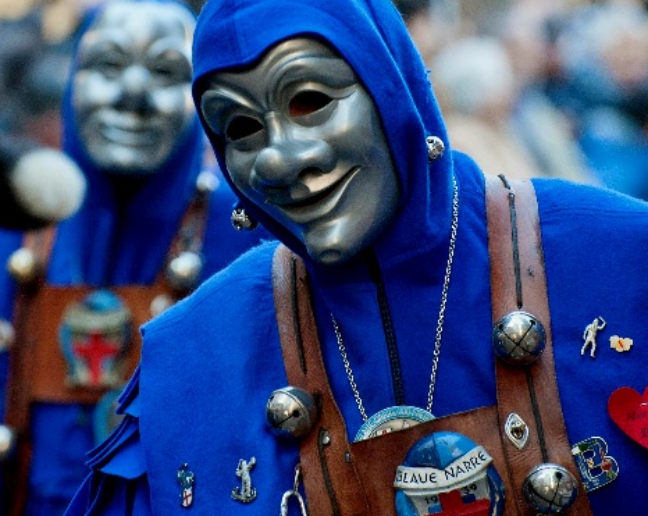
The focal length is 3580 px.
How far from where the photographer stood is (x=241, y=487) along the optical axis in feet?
19.9

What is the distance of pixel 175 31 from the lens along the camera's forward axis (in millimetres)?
9409

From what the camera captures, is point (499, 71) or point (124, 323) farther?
point (499, 71)

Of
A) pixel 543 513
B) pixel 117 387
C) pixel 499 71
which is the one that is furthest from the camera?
pixel 499 71

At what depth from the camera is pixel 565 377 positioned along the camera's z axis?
234 inches

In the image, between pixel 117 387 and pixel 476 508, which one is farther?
pixel 117 387

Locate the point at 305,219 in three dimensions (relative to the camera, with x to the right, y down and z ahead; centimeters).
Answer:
(-3, -6, 595)

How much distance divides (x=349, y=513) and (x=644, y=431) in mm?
537

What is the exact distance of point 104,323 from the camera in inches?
358

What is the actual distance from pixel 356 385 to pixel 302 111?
50cm

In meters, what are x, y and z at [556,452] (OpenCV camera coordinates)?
(0.38, 0.32, 5.87)

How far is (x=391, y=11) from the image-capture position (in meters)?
6.11

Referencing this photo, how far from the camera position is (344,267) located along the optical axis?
6.18 metres

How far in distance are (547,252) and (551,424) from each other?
0.36 metres

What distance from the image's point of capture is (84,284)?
929 centimetres

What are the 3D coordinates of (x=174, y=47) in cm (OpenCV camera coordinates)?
(-39, -55, 935)

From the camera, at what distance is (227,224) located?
9.26 m

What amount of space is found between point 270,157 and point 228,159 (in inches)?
9.9

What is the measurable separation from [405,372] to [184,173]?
3.40m

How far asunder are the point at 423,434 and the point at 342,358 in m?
0.31

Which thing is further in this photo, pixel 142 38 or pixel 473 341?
pixel 142 38

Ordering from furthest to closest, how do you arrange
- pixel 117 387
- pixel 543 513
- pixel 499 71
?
pixel 499 71 → pixel 117 387 → pixel 543 513

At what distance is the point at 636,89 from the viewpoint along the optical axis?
16.2 m
